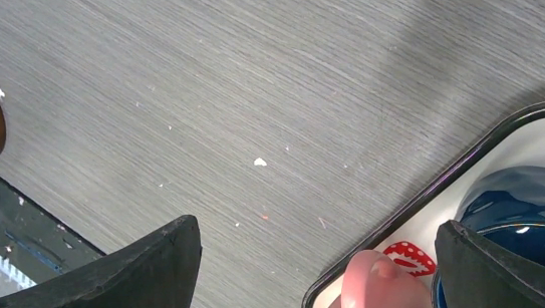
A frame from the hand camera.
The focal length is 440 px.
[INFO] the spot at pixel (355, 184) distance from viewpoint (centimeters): 30.1
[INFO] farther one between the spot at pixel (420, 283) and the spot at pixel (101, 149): spot at pixel (101, 149)
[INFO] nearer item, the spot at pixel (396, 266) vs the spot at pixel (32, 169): spot at pixel (396, 266)
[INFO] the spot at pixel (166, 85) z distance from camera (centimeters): 35.1
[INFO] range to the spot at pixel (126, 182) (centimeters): 40.7
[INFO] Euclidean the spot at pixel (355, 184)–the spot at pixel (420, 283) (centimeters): 8.3
